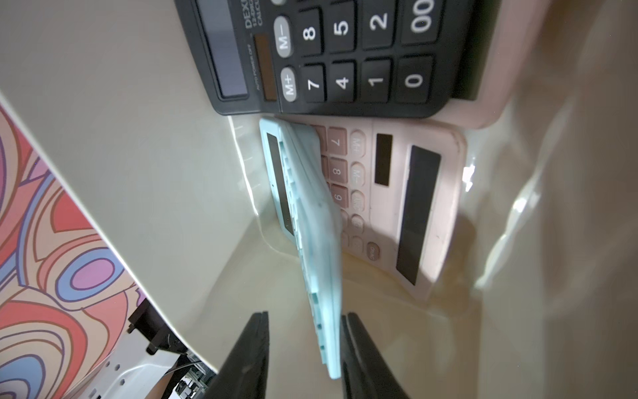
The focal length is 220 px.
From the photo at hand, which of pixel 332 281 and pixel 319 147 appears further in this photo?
pixel 319 147

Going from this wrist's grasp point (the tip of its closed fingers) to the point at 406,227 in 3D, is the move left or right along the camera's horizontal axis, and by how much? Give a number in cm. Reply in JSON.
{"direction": "right", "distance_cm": 6.7}

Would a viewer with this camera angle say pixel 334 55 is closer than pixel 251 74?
Yes

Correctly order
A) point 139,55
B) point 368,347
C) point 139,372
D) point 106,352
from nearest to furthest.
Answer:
point 368,347
point 139,55
point 139,372
point 106,352

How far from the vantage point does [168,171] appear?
0.150m

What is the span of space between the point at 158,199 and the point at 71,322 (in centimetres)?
57.9

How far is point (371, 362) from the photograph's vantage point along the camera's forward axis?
6.6 cm

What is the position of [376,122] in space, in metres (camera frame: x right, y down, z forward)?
(0.041, -0.042, 0.133)

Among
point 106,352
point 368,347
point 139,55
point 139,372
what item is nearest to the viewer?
point 368,347

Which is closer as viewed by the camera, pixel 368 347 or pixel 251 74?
pixel 368 347

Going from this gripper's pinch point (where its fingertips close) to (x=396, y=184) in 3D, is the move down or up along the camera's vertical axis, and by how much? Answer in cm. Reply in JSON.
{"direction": "up", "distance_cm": 6.0}

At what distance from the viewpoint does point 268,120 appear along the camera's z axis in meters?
0.163

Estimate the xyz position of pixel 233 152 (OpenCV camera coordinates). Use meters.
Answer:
(-0.064, -0.037, 0.191)

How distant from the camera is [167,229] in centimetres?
15.7

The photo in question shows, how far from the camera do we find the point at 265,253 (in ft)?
0.744

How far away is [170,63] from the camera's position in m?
0.139

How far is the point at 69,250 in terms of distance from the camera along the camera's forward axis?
1.488 ft

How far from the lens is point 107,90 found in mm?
117

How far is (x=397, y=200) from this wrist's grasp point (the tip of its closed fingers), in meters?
0.094

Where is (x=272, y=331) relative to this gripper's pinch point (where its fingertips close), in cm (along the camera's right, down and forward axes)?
(-2.8, 4.5, 7.9)

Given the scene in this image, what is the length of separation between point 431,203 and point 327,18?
4.23 inches

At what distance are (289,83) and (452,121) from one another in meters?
0.088

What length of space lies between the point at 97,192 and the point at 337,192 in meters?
0.150

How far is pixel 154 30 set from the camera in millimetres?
129

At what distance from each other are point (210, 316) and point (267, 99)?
0.166 meters

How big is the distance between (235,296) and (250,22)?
19.1 centimetres

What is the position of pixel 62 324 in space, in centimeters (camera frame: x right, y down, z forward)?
(-51.3, 24.5, 46.6)
